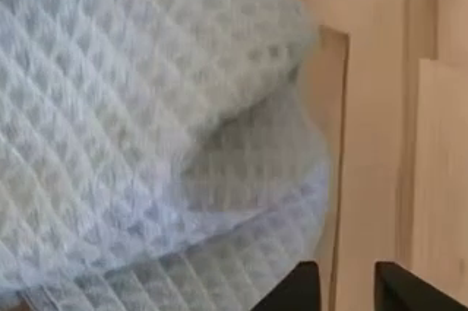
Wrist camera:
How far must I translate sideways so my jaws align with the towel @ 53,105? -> Left: 74 mm
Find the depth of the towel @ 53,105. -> 119 mm
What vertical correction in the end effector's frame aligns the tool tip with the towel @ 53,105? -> Up: 37 mm
